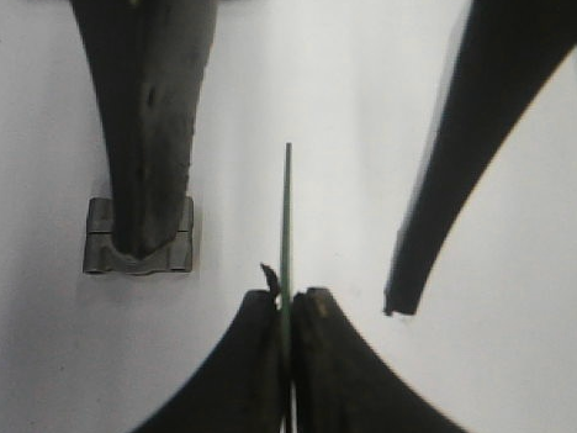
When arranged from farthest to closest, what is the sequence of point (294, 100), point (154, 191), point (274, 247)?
point (294, 100), point (274, 247), point (154, 191)

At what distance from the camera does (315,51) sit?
1.141 feet

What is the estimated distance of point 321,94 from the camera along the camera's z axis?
33.9cm

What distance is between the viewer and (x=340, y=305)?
30.4cm

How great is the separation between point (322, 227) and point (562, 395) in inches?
5.43

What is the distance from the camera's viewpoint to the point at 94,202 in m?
0.309

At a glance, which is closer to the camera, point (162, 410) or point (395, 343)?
point (162, 410)

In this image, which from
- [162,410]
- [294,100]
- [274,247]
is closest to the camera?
[162,410]

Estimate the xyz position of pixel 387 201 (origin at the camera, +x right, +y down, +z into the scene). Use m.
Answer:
(0.052, -0.008, 0.320)

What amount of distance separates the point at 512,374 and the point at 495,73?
0.744 ft

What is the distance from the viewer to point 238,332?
0.354ft

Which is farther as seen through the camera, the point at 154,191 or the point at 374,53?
the point at 374,53

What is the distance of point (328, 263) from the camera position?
310 mm

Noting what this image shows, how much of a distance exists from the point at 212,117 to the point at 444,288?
0.505ft

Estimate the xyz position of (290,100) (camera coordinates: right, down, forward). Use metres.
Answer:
(0.001, -0.065, 0.339)

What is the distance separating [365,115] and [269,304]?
0.758 feet

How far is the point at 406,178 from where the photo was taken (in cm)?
32.3

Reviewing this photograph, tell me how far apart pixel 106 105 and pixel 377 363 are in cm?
6.6

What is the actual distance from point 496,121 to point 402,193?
0.217 metres

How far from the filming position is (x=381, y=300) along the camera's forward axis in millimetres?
304

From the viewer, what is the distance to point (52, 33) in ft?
1.158

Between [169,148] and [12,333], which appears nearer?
[169,148]

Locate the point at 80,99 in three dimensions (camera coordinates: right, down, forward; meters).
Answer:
(-0.117, -0.066, 0.340)
